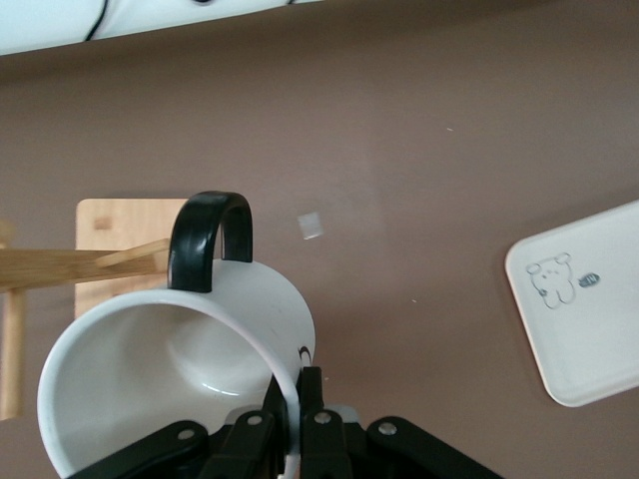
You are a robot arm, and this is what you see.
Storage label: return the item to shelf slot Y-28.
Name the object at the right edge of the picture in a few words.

A white tray with a cartoon drawing

What distance separates the cup @ <199, 340> from the camera?

Approx. 0.209 m.

Which is farther from the spot the photo was taken from, pixel <604, 46> or pixel <340, 434>?

Pixel <604, 46>.

Distance of pixel <486, 198> from the lens?

Approx. 0.496 m.

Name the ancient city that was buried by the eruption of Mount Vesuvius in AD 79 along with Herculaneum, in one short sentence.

The city was Pompeii.

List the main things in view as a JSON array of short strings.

["white mug with black handle", "black gripper", "wooden rack", "white tray", "small pale scrap"]

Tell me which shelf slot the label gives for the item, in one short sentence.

The label gives shelf slot Y-28.

What's the z-distance of pixel <478, 410> from the camera?

Approx. 0.487 m.

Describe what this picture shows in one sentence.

A black gripper holds the rim of a white mug with a black handle above a brown surface, with a wooden stand on the left and a white tray on the right.

